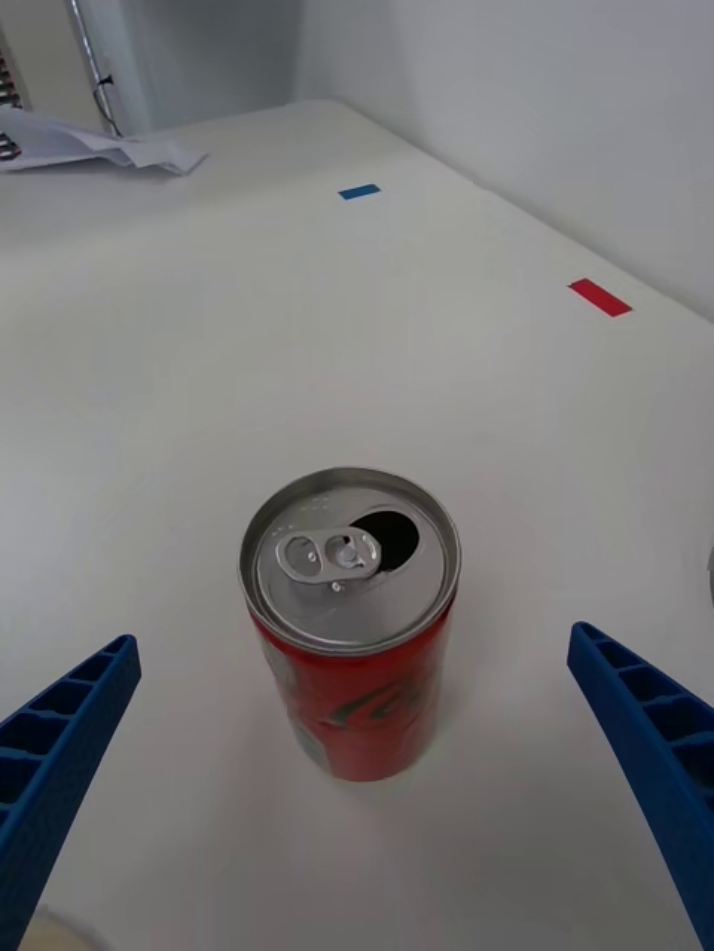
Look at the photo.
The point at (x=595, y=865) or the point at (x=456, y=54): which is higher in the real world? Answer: point at (x=456, y=54)
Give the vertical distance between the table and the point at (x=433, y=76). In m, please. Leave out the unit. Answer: 0.06
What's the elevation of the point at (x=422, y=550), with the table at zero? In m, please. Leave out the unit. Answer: 0.10
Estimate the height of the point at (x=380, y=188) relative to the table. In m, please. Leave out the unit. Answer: 0.00
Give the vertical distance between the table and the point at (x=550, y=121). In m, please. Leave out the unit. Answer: 0.07
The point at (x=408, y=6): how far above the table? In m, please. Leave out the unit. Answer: 0.11
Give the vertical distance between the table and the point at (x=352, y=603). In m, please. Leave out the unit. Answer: 0.10
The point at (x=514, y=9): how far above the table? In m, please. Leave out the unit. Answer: 0.12
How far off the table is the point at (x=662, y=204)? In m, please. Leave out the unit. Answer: 0.05
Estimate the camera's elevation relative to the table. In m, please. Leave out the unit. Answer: 0.22
